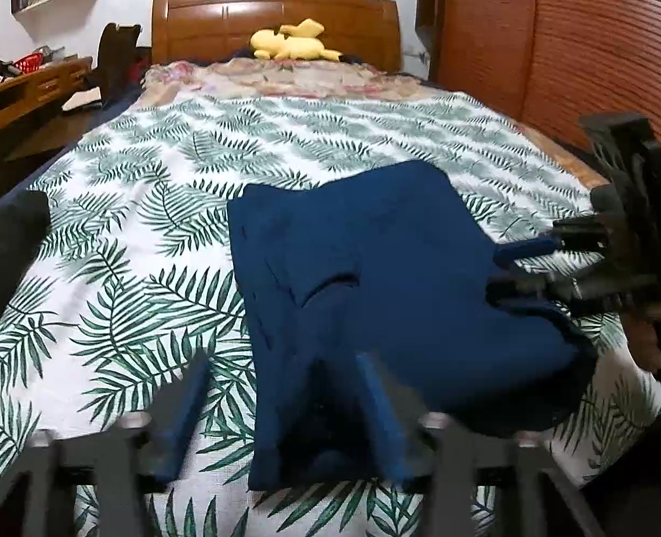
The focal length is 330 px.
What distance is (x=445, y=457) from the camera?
0.063 metres

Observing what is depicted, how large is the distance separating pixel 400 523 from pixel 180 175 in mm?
476

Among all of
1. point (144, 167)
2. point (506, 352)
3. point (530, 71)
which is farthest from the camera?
point (530, 71)

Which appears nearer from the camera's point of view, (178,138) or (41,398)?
(41,398)

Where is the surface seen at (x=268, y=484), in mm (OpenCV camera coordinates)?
(-24, 93, 122)

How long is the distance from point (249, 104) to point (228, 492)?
86.0 centimetres

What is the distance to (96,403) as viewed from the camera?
152 millimetres

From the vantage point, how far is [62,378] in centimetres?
16.2

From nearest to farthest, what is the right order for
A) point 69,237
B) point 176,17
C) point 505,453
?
point 505,453 → point 69,237 → point 176,17

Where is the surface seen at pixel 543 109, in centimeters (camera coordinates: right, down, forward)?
(79.4, -57.0, 93.6)

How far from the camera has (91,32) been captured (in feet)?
3.988

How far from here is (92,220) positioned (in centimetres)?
33.0

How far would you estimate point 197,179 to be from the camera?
0.431 metres

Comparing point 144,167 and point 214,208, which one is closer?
point 214,208

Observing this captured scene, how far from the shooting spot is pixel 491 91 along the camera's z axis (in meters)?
1.195

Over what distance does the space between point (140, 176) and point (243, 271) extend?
30.1cm

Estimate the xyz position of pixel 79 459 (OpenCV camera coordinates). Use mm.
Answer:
(-57, 45, 52)

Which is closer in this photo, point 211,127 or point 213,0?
point 211,127

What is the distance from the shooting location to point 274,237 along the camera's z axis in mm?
273

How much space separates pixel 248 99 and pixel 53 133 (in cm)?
85.4

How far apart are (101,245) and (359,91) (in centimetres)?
111.6

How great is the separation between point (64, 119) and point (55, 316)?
1.442 meters

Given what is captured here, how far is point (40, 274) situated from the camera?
0.801 feet
